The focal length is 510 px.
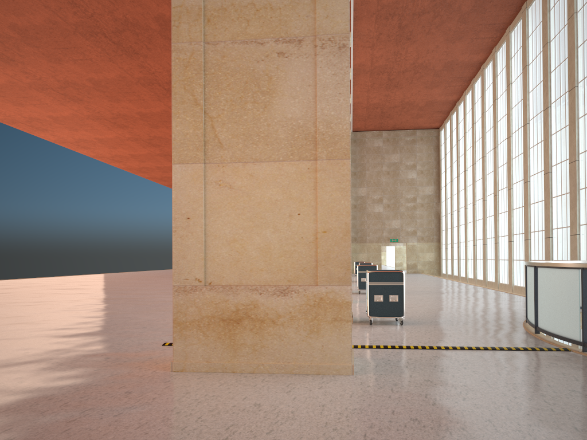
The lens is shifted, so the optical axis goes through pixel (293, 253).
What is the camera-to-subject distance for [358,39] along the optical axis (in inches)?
1407

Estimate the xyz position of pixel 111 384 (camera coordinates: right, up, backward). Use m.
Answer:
(-2.77, -2.00, -7.71)

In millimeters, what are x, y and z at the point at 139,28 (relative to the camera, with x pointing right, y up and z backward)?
(-10338, 15018, -33944)

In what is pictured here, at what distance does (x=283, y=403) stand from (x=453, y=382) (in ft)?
9.08

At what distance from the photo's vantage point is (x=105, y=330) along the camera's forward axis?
13.6 m

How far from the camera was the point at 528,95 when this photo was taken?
30509 millimetres

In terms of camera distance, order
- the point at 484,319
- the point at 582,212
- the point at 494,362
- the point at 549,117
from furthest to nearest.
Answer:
the point at 549,117
the point at 582,212
the point at 484,319
the point at 494,362

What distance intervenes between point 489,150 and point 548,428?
3741 cm

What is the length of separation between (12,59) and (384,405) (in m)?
43.1

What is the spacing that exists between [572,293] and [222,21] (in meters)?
8.57

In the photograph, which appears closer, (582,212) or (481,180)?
(582,212)

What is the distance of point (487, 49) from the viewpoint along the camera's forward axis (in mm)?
37684

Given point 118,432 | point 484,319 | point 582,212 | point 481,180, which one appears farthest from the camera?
point 481,180

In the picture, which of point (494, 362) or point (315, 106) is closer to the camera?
point (315, 106)

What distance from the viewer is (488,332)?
1290cm

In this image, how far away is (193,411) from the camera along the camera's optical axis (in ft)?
20.8

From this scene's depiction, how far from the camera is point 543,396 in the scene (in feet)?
22.6

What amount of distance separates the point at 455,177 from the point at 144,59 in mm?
31817

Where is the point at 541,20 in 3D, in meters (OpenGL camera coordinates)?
(13.95, 13.11, -28.55)

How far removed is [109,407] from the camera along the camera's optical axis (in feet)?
21.4

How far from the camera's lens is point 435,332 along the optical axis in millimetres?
12955

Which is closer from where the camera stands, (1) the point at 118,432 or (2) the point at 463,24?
(1) the point at 118,432

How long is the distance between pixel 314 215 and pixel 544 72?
25351 millimetres
